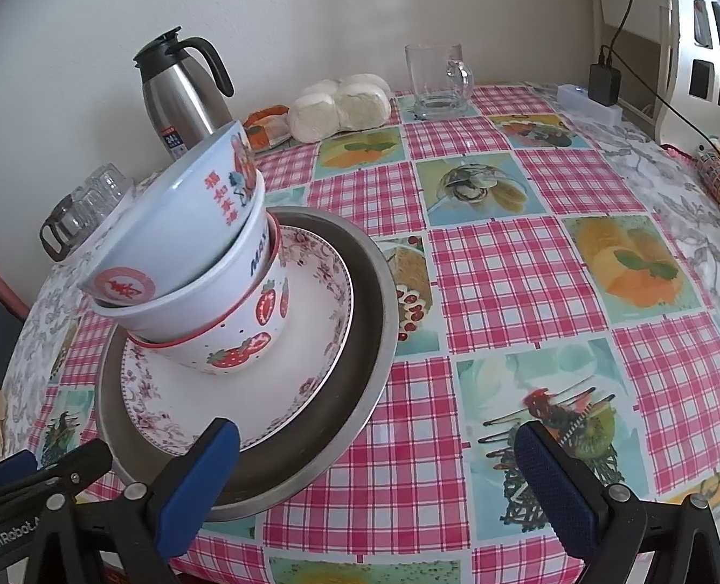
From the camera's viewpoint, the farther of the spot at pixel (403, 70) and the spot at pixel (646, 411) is the spot at pixel (403, 70).
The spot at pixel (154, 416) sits 7.0 inches from the camera.
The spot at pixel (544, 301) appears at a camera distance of 8.4 inches.
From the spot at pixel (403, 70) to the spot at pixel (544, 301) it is 21.9 inches.
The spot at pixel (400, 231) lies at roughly 11.5 inches from the camera.
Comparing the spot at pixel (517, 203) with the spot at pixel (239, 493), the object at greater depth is the spot at pixel (517, 203).
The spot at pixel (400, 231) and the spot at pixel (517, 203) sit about 4.6 inches from each other.
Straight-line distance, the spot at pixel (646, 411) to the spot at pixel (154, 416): 12.7 inches.
